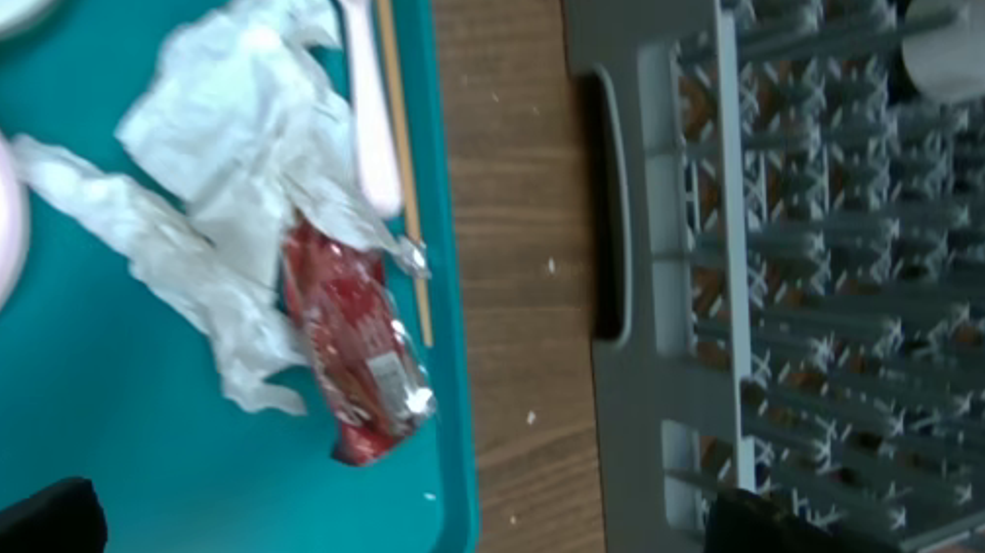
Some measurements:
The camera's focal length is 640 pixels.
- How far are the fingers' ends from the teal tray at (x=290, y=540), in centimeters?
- The teal tray at (x=290, y=540) is 26.1 centimeters away.
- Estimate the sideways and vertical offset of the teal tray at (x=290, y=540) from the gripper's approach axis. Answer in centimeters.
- The alignment correction needed for the teal tray at (x=290, y=540) in the gripper's frame is 6.0 centimeters to the left and 19.1 centimeters down.
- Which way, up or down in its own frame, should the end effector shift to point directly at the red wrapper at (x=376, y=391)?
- For pointing at the red wrapper at (x=376, y=391), the required vertical shift in the tool frame is down.
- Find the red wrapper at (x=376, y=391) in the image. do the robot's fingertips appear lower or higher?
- The robot's fingertips are lower in the image.
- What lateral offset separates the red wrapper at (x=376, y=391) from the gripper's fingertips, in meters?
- For the red wrapper at (x=376, y=391): 0.013 meters to the left.
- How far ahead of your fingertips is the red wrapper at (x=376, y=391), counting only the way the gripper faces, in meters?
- 0.168 meters.
